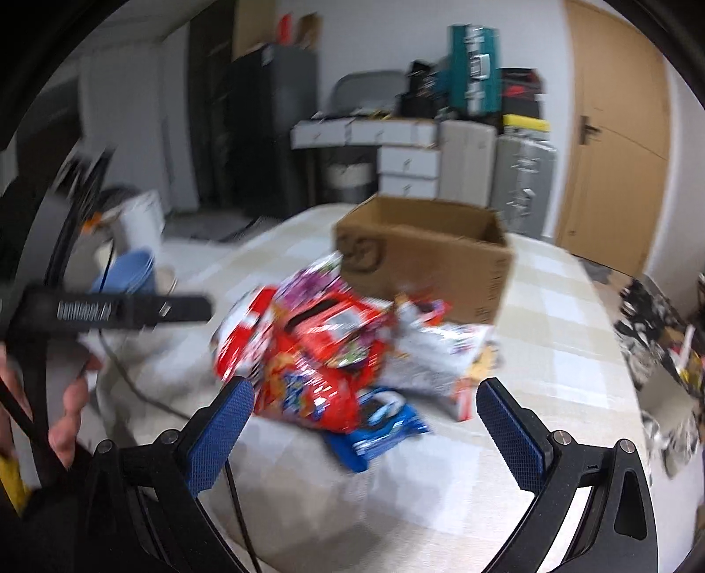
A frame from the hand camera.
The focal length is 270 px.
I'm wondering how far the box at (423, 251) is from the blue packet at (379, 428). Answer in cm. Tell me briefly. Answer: Close to 19.1 cm.
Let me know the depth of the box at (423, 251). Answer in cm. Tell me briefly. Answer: Looks like 29.3 cm.
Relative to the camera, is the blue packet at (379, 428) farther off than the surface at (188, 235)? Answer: No
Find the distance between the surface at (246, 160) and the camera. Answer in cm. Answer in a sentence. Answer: I'd estimate 202.3 cm.
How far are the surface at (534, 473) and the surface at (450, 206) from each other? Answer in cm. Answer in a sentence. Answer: That's roughly 40.5 cm.
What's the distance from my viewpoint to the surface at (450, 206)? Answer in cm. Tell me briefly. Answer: About 39.5 cm from the camera.
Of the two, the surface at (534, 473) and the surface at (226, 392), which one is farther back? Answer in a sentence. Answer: The surface at (226, 392), it's more distant.
